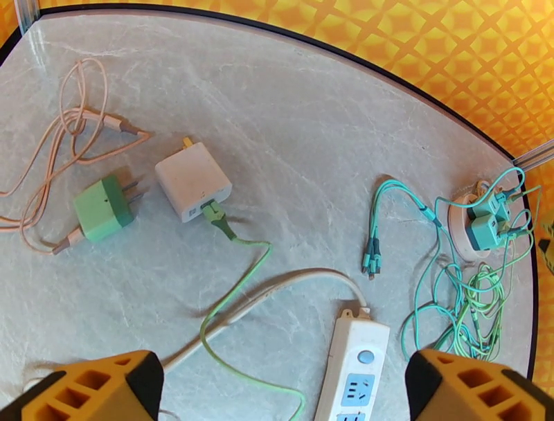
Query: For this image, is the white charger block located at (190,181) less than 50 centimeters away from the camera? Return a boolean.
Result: true
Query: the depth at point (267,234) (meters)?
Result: Looks like 0.274 meters.
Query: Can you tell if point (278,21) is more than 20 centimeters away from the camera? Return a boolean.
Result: true
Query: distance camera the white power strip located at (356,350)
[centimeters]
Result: About 24.3 centimeters.
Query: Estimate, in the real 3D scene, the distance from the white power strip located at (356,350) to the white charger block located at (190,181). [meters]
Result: Straight line: 0.208 meters.
